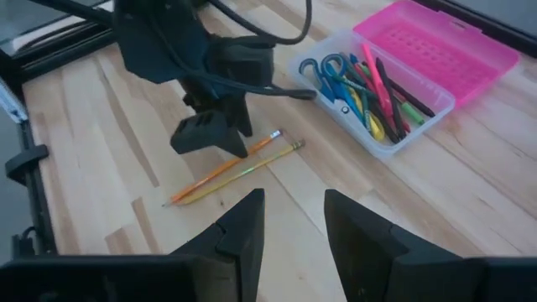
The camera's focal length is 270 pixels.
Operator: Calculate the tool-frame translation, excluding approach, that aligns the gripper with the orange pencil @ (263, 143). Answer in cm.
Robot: It's 1.8 centimetres to the left and 6.8 centimetres down in the gripper's frame.
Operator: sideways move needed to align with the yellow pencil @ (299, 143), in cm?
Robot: About 3.2 centimetres to the right.
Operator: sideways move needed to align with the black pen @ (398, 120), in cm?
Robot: About 16.4 centimetres to the right.
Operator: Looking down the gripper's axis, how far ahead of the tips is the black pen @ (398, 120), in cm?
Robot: 26.3 centimetres along the approach axis.
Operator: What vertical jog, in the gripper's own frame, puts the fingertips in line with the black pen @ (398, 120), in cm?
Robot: The TCP, moving up or down in the gripper's own frame to center on the black pen @ (398, 120), needs to go 3.2 centimetres down.
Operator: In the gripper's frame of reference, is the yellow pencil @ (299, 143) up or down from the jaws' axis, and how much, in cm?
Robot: The gripper's vertical error to the yellow pencil @ (299, 143), expressed in its own frame, is 6.8 centimetres down.
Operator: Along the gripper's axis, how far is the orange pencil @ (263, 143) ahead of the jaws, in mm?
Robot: 274 millimetres from the fingertips.
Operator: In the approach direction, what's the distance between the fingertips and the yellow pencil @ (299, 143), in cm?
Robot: I'd say 26.9 centimetres.
